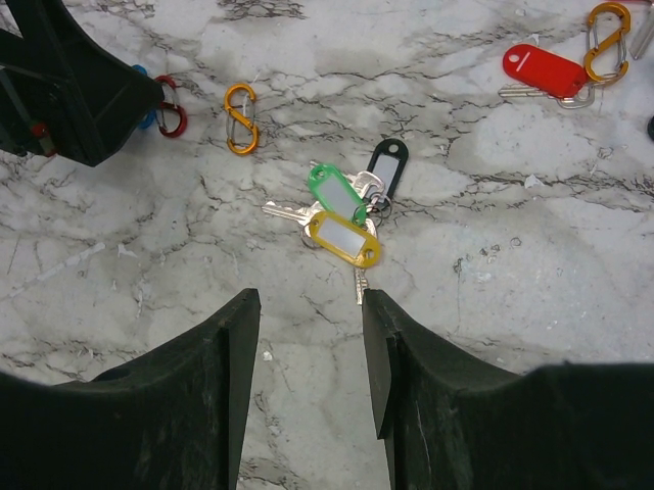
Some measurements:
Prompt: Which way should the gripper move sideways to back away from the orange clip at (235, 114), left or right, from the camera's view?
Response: right

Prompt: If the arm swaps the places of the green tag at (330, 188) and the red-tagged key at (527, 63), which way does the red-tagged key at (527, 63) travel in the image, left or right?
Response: left

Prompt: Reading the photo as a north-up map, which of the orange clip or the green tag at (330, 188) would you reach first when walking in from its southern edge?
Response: the green tag

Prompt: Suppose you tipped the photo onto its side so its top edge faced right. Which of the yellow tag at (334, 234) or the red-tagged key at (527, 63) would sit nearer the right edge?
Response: the red-tagged key

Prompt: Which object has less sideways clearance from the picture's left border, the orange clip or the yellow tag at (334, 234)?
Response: the orange clip

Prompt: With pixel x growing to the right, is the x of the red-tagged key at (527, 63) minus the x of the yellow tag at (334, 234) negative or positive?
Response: positive

